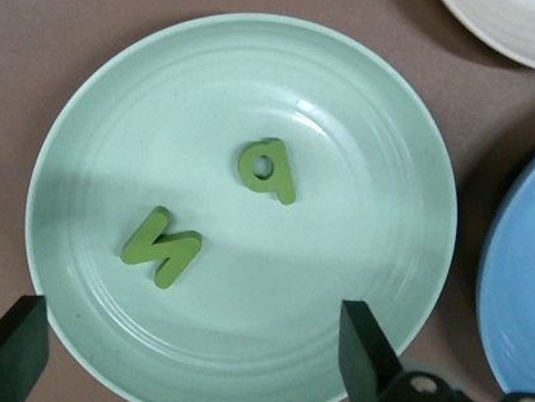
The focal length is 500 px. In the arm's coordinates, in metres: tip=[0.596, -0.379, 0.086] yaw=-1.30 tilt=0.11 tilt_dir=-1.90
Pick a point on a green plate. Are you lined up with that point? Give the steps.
Green plate: at (226, 348)
Where the gripper would land: (190, 241)
Offset right in the picture ≈ 0.016 m
Offset up in the picture ≈ -0.062 m
Picture right, in the arm's axes = (cos(yaw), sin(yaw)) = (cos(-1.30), sin(-1.30)) = (0.267, -0.964)
Picture up, in the arm's axes = (-sin(yaw), cos(yaw)) = (0.964, 0.267)
Move = offset right × picture right + offset up × picture up = 0.016 × (0.267, -0.964) + (-0.062) × (0.964, 0.267) = (-0.055, -0.032) m
New position = tip + move = (0.596, -0.379) + (-0.055, -0.032) = (0.541, -0.411) m
Distance to move = √((-0.055)² + (-0.032)²) = 0.064 m
Lined up (within 0.02 m)? 0.064 ≥ 0.02, so no
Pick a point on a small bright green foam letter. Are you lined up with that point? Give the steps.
Small bright green foam letter: at (149, 244)
Where the gripper would land: (190, 241)
Offset right in the picture ≈ -0.020 m
Offset up in the picture ≈ -0.001 m
Picture right, in the arm's axes = (cos(yaw), sin(yaw)) = (cos(-1.30), sin(-1.30)) = (0.267, -0.964)
Picture up, in the arm's axes = (-sin(yaw), cos(yaw)) = (0.964, 0.267)
Move = offset right × picture right + offset up × picture up = -0.020 × (0.267, -0.964) + (-0.001) × (0.964, 0.267) = (-0.006, 0.019) m
New position = tip + move = (0.596, -0.379) + (-0.006, 0.019) = (0.590, -0.360) m
Distance to move = √((-0.006)² + 0.019²) = 0.01992 m
Lined up (within 0.02 m)? 0.01992 < 0.02, so yes
